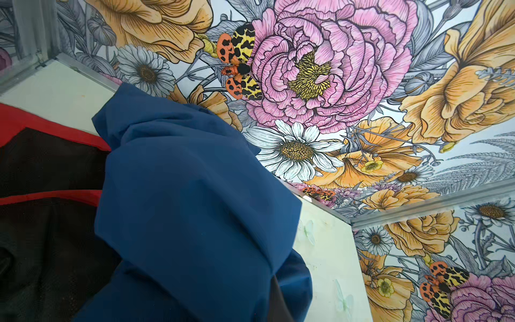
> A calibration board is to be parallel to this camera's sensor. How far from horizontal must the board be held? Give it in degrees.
Roughly 50°.
